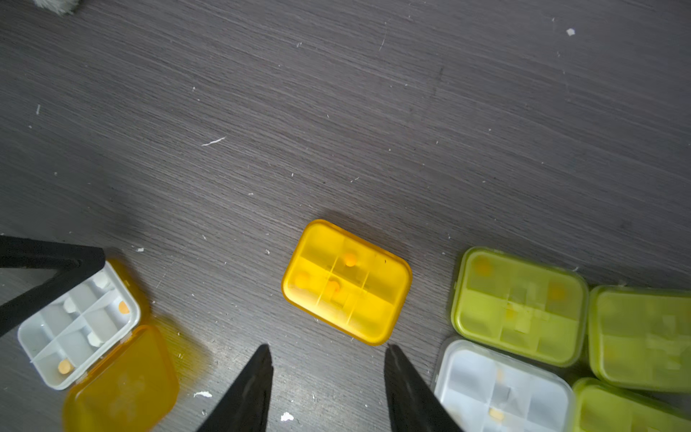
Prompt: In the approach direction, what's the distance between the fingertips and the closed amber pillbox?
Response: Approx. 0.091 m

Prompt: Give the lateral move that would center the gripper on the closed amber pillbox.
Response: Right 0.007 m

